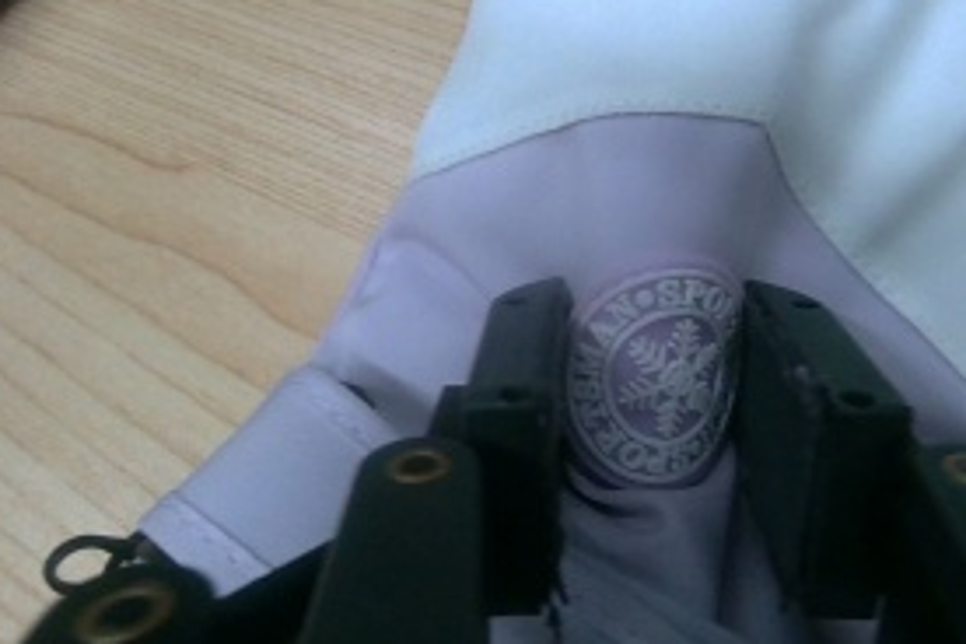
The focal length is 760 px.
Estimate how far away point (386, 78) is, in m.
0.155
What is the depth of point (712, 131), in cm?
9.5
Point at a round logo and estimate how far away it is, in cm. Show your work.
Position in the image: (652, 376)
Edges: (645, 484), (656, 275)
Apparent size = √((656 − 645)² + (484 − 275)²) = 209 px
True size ≈ 2.5 cm
Depth = focal length × true size ÷ apparent size = 760 × 2.5 ÷ 209 = 9.1 cm
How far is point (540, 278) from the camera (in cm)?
10.1
